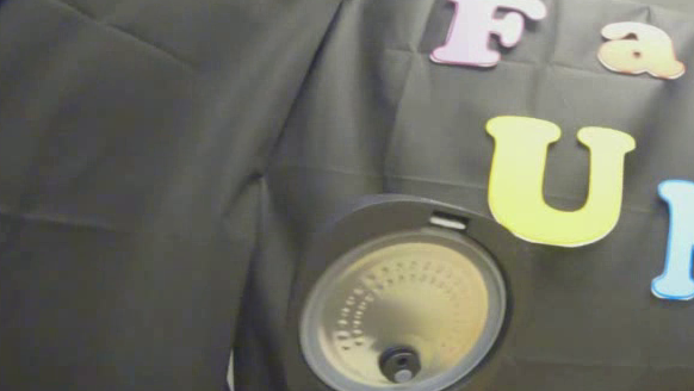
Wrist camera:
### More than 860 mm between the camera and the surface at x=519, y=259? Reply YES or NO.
NO

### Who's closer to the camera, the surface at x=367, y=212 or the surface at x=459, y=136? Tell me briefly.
The surface at x=367, y=212.

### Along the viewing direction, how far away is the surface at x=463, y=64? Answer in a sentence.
I'd estimate 983 mm.

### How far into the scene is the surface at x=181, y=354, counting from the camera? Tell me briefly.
Maybe 682 mm.

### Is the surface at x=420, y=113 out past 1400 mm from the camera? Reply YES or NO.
NO

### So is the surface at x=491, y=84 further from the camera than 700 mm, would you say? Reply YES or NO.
YES

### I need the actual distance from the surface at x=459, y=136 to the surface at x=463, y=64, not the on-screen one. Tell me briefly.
About 267 mm.

